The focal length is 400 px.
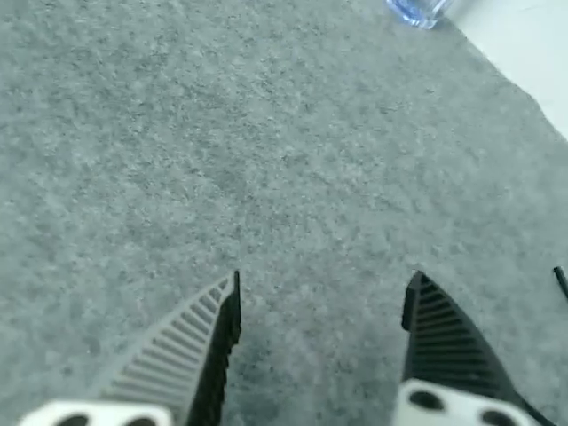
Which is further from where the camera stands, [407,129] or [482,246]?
[407,129]

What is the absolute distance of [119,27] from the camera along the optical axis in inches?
9.37

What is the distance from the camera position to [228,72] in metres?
0.254

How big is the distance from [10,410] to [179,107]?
16.0 centimetres

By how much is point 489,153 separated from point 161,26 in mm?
264

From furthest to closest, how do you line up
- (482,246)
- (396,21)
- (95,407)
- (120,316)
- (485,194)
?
(396,21), (485,194), (482,246), (120,316), (95,407)

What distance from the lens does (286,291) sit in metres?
0.197

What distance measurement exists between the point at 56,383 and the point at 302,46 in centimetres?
25.9

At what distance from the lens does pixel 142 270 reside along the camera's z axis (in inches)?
6.93

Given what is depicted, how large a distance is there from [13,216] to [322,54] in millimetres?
232

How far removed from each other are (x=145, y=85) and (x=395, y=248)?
0.171 metres

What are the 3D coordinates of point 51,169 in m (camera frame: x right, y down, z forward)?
(-0.104, -0.020, 0.182)

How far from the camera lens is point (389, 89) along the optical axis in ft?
1.031

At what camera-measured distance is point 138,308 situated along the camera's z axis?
16.8 cm

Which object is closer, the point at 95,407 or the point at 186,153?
the point at 95,407

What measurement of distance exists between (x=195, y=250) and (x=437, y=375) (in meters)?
0.132

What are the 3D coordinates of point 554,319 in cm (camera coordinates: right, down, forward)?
(17.8, 6.9, 26.1)

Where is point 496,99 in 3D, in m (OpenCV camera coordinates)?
(0.199, -0.106, 0.373)

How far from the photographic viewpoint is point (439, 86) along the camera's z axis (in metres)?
0.346

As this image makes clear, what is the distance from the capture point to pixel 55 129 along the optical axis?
192 millimetres

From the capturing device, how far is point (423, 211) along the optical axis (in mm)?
262

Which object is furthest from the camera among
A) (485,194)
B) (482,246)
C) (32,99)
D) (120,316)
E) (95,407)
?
(485,194)

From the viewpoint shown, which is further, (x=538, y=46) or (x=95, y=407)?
(x=538, y=46)
